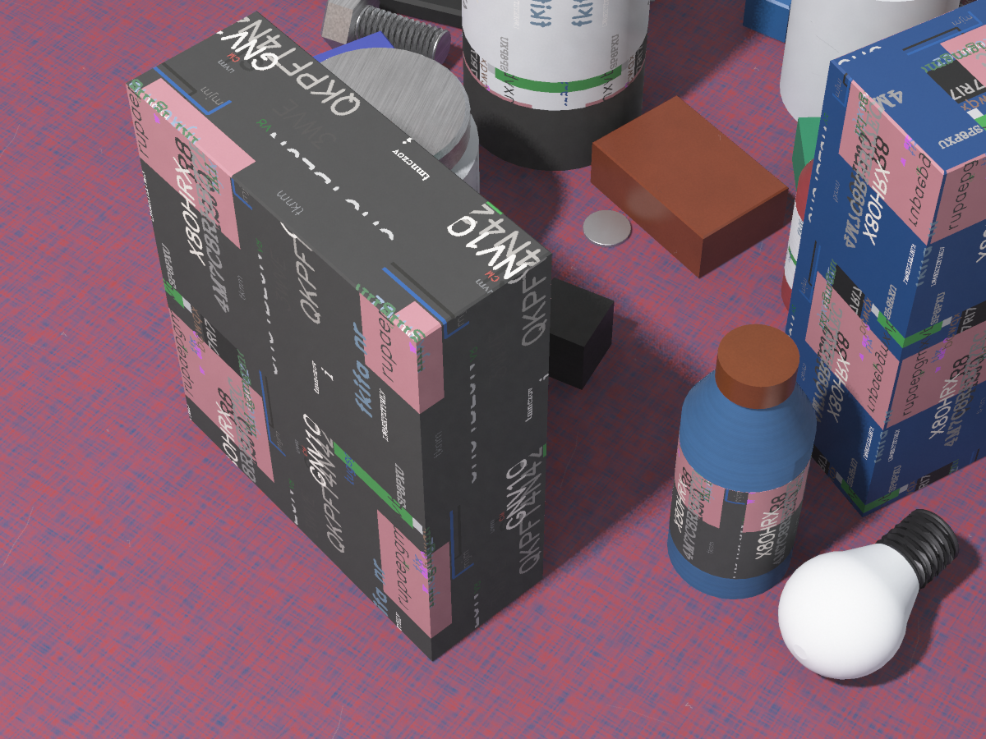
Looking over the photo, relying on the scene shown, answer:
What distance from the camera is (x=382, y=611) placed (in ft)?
2.717

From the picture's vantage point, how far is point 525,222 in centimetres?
96.6

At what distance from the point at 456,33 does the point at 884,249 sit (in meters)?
0.361

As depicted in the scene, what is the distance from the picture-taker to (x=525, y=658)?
2.676 feet

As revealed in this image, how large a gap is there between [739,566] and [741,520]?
0.032 metres

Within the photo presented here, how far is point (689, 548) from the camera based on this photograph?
2.689 ft

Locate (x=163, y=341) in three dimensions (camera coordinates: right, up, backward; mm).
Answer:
(-148, 12, -920)

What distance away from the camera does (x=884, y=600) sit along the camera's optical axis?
77.9 centimetres

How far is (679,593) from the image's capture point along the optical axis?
0.835m

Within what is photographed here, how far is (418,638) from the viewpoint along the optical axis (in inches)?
31.95

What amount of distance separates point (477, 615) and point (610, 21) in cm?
28.2

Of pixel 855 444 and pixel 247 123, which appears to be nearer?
pixel 247 123

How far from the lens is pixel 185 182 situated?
745mm

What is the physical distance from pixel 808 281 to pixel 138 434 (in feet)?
0.965

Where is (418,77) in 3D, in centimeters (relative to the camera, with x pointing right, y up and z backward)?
(-3.2, 12.5, -88.0)

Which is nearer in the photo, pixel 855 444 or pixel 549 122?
pixel 855 444

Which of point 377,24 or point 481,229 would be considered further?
point 377,24
